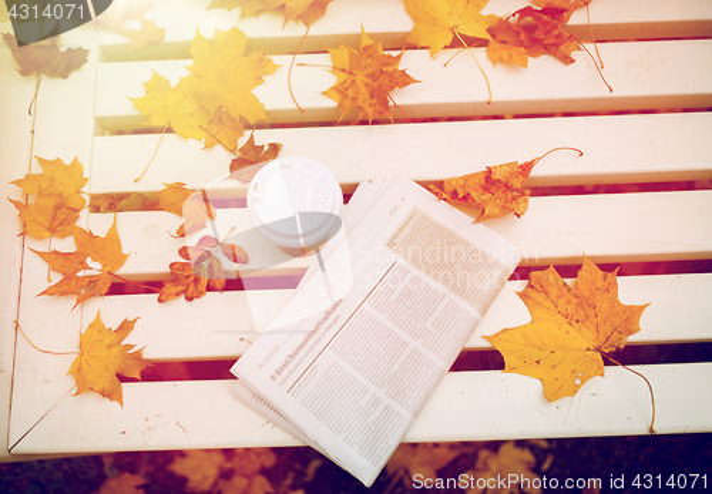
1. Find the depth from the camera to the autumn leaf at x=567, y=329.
Approximately 18.2in.
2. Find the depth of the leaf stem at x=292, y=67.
Approximately 20.3in.
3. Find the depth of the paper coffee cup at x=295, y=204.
Approximately 16.4in.
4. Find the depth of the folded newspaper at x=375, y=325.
Approximately 18.2in.
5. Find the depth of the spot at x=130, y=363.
Approximately 17.8in.
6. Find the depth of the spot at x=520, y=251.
Approximately 18.8in.
